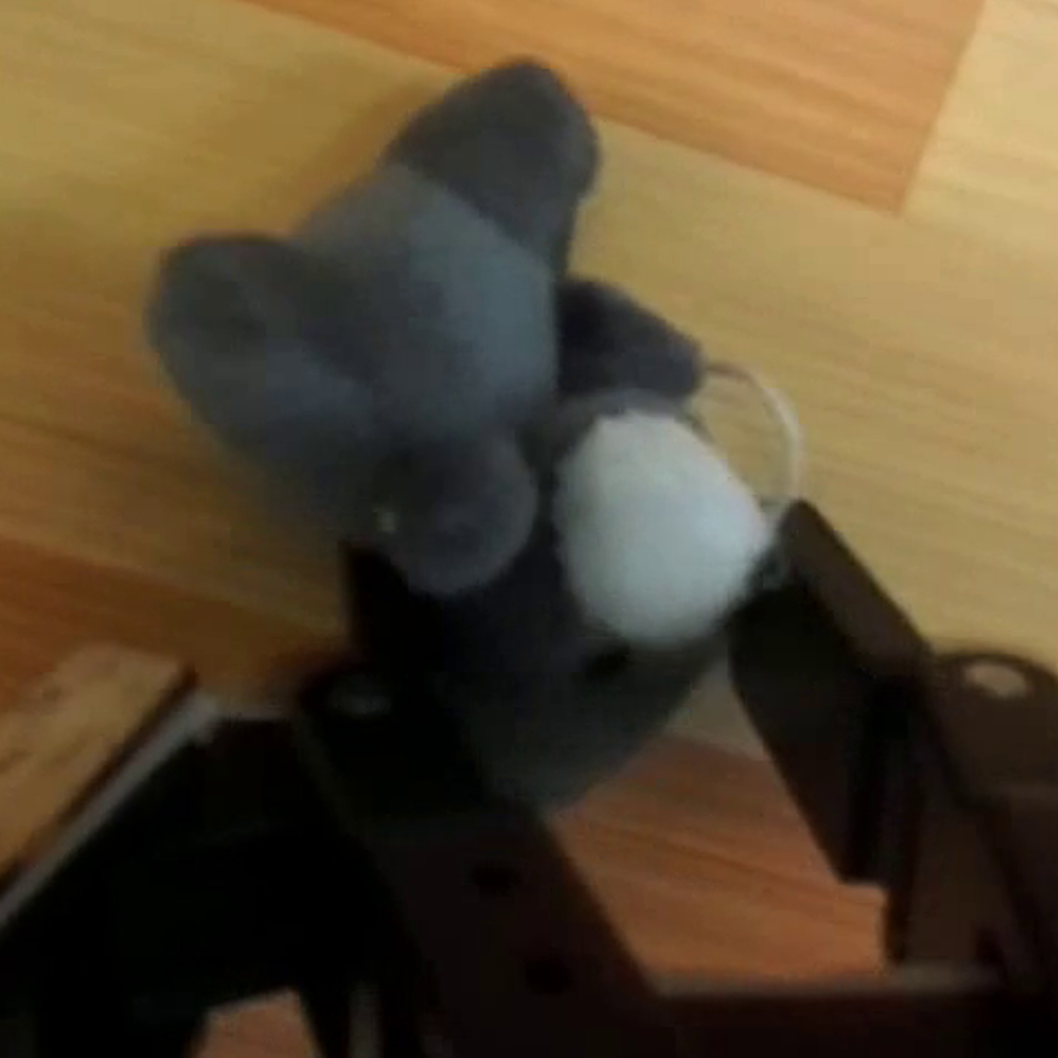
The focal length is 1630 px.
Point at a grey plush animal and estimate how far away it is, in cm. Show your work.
Location: (362, 333)
Edges: (345, 192), (535, 517)
Span in the image = √((535 − 345)² + (517 − 192)²) = 376 px
Actual span ≈ 3.2 cm
Depth = focal length × actual span / span in the image = 1630 × 3.2 / 376 = 13.9 cm
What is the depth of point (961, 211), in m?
0.163
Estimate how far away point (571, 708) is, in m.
0.125
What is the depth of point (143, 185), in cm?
16.1
